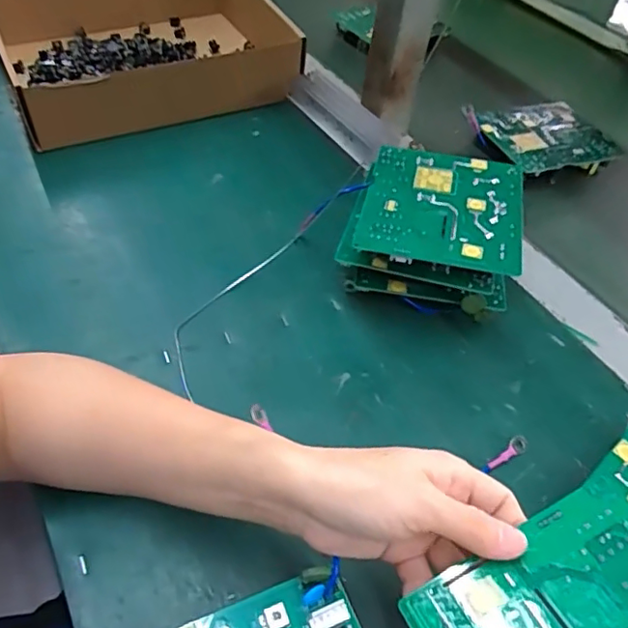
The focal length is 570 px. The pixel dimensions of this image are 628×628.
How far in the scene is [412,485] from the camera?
0.25 m

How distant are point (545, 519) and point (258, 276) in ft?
0.90

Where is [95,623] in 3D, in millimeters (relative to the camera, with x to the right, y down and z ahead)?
(-114, 162, 291)

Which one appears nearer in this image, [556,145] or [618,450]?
[618,450]

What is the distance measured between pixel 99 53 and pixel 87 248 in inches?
11.52

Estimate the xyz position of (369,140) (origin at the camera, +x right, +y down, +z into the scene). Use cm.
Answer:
(5.6, -17.5, 57.4)

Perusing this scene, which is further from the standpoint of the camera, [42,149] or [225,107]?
[225,107]

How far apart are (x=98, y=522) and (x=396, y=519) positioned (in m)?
0.18

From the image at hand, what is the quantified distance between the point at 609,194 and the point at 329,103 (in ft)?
0.99

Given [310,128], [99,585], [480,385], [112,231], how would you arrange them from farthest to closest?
[310,128], [112,231], [480,385], [99,585]

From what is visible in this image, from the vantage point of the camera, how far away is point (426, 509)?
9.74 inches

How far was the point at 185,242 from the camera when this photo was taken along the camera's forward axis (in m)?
0.48

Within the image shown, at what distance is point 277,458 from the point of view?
0.26m

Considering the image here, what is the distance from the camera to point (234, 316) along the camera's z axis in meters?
0.43

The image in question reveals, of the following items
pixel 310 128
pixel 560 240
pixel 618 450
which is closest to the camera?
pixel 618 450

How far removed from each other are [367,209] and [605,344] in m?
0.21

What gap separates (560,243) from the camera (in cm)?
53.1

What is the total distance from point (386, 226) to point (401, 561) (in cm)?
22.6

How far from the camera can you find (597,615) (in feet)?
0.78

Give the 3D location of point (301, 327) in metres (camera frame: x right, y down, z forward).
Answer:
(-0.010, 0.010, 0.436)

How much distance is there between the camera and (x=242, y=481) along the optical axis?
0.882 feet

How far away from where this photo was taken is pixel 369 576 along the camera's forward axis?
0.32 metres

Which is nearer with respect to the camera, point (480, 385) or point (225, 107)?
point (480, 385)
